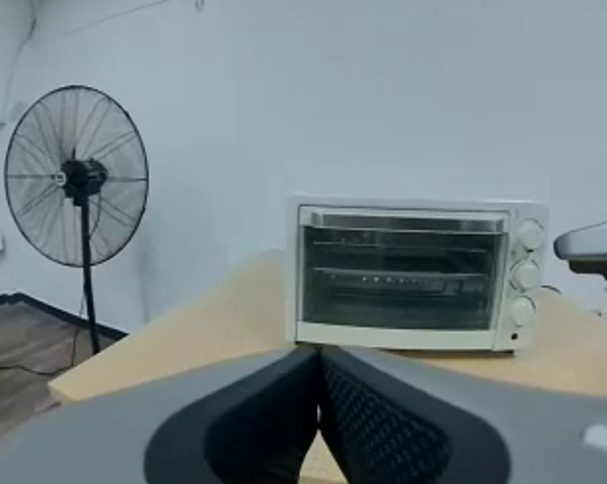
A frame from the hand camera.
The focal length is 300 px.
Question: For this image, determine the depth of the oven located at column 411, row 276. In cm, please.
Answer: 48.2 cm, roughly.

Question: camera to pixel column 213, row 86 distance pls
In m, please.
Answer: 1.386 m.

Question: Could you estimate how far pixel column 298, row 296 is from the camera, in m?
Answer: Approximately 0.497 m.

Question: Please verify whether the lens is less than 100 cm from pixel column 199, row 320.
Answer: Yes

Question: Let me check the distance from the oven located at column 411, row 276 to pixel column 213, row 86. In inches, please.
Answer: Somewhere around 55.4 in.

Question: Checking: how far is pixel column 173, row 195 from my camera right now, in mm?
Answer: 1525 mm.

